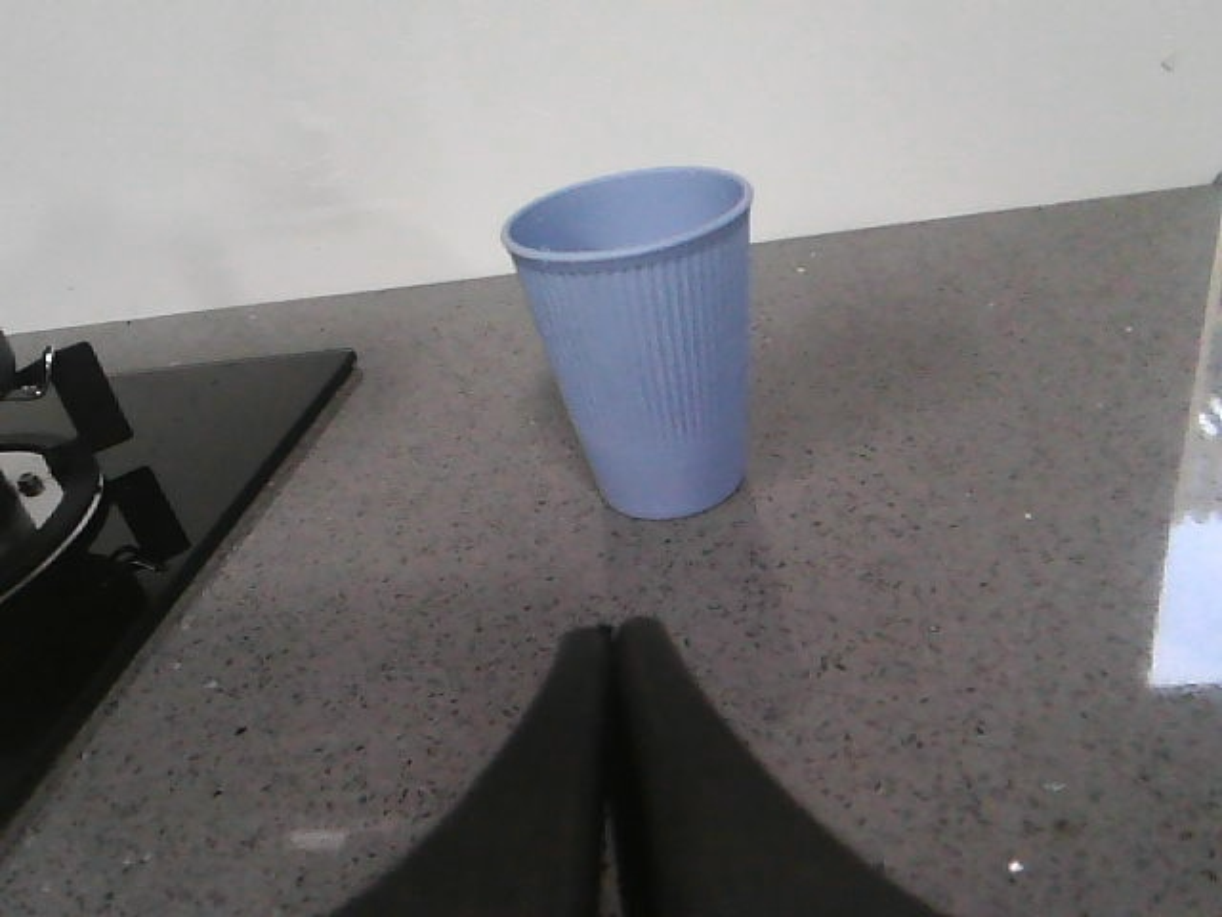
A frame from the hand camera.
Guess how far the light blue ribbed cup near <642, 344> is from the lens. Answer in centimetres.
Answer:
About 28.3 cm.
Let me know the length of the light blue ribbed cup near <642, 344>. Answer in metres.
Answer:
About 0.122 m.
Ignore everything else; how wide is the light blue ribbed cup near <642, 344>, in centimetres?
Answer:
About 6.7 cm.
